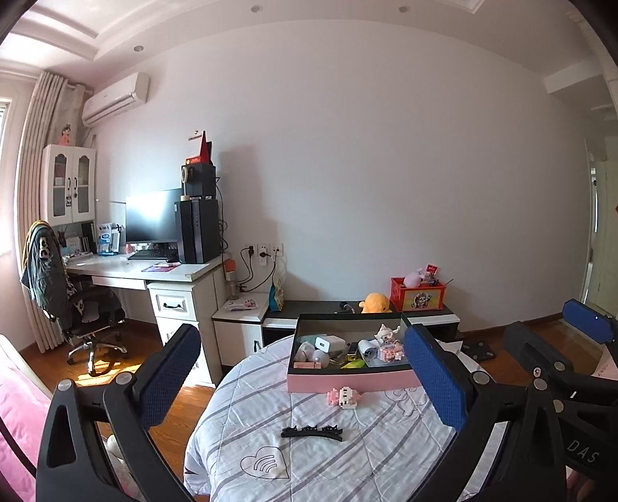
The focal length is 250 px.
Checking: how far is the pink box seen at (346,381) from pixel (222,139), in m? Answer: Somewhere around 1.647 m.
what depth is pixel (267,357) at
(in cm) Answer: Looks like 51.2 cm.
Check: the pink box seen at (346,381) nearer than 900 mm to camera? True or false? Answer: true
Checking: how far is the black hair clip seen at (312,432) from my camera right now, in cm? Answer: Approximately 29.6 cm.
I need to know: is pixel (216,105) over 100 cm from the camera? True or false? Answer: true
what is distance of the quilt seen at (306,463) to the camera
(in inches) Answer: It's about 9.5 in away.
